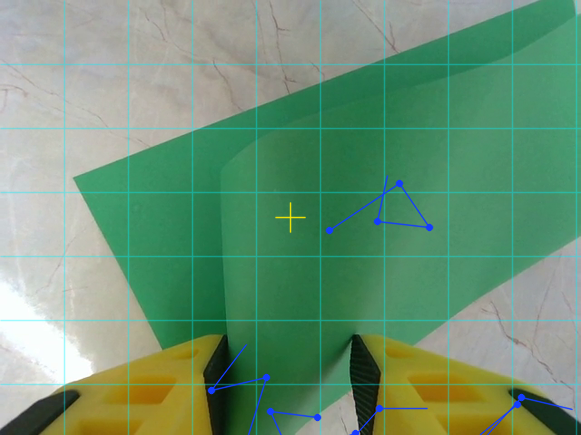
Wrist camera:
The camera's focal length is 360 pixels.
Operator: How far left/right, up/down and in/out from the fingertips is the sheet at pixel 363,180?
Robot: Right by 2.3 centimetres, up by 3.3 centimetres, forward by 4.0 centimetres
